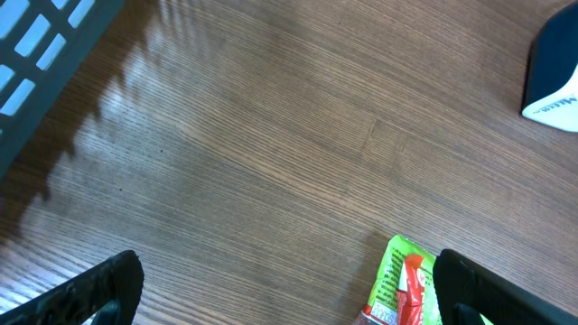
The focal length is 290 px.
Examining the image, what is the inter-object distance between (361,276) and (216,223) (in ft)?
0.460

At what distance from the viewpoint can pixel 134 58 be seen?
0.255 metres

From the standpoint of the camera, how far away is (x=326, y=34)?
11.48 inches

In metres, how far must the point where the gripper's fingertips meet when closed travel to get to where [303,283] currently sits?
0.178

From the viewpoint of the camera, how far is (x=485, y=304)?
0.227ft

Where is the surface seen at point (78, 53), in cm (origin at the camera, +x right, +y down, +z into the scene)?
(-17.0, -8.8, 23.2)

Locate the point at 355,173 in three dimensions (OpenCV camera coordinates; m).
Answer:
(0.061, 0.010, 0.279)

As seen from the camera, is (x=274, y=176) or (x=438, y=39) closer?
(x=274, y=176)

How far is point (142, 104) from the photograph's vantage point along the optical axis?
25.1 cm

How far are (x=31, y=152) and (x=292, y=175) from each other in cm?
21.2

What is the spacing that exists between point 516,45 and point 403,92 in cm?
16.1

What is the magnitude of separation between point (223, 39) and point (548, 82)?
322mm

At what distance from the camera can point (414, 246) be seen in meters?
0.265

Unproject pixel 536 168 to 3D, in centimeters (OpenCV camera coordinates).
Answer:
(27.0, 0.6, 31.9)

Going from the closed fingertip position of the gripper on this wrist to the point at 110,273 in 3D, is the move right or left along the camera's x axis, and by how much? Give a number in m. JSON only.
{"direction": "left", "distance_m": 0.049}

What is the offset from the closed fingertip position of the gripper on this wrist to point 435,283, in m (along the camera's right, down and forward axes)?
(0.048, 0.005, -0.001)

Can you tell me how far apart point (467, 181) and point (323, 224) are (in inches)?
6.31

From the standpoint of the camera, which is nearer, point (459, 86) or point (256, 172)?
point (256, 172)

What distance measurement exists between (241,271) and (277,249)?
0.116 feet

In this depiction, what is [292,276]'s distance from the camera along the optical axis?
0.257 metres

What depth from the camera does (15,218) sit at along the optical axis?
0.224 m

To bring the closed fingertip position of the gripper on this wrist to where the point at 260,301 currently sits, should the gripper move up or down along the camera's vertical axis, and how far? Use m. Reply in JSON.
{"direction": "down", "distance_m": 0.084}

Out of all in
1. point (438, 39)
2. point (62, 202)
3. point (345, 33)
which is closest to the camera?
point (62, 202)

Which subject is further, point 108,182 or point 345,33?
point 345,33

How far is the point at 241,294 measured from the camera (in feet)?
0.811

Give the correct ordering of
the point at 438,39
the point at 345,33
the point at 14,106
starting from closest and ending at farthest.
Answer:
the point at 14,106
the point at 345,33
the point at 438,39

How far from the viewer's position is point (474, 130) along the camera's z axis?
31.0 cm
